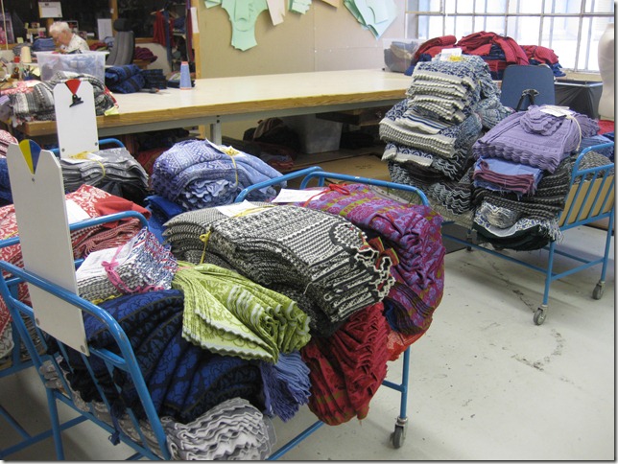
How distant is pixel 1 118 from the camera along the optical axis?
2.65m

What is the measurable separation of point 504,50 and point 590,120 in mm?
1738

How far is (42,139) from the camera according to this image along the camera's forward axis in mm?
2658

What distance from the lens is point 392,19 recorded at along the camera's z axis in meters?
6.43

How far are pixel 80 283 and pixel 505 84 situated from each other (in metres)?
3.17

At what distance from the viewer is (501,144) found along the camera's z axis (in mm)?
2686

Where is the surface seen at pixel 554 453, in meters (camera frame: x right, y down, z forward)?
(0.79, 0.72, 2.01)

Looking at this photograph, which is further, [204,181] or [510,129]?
[510,129]

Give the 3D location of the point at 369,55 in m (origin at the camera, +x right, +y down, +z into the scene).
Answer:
(0.63, -1.84, 6.46)

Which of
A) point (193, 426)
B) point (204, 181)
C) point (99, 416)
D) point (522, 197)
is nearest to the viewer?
point (193, 426)

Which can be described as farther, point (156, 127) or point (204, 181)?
point (156, 127)

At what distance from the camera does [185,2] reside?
21.7 ft

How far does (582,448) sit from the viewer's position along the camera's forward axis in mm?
2037

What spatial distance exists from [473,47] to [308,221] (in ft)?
12.3

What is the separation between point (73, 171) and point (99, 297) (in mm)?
880

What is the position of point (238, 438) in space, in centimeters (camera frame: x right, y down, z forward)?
(-13, 37, 112)

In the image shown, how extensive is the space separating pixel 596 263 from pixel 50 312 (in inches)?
105

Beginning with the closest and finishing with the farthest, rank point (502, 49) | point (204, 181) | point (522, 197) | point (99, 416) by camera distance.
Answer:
1. point (99, 416)
2. point (204, 181)
3. point (522, 197)
4. point (502, 49)

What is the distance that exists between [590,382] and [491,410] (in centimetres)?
48

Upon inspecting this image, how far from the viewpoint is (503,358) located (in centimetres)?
256

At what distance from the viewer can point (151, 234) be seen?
143 centimetres

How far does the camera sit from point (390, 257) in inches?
59.7

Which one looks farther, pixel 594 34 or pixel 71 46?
pixel 71 46
